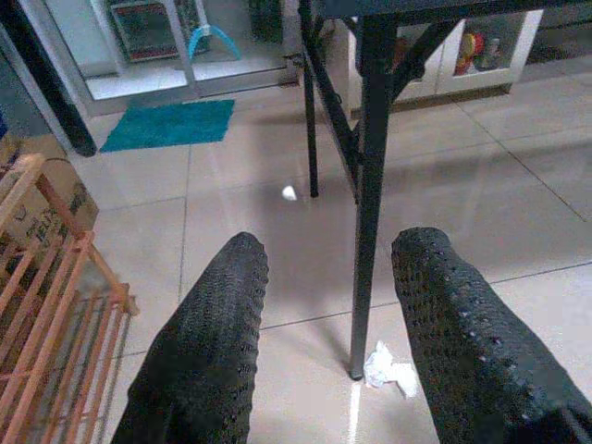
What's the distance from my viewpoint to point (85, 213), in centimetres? 108.2cm
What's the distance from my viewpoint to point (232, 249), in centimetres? 8.6cm
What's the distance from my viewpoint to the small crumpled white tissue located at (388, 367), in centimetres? 76.1cm
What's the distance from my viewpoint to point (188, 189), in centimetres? 121.0cm
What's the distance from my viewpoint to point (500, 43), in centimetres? 138.4cm
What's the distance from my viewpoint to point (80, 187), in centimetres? 108.2cm
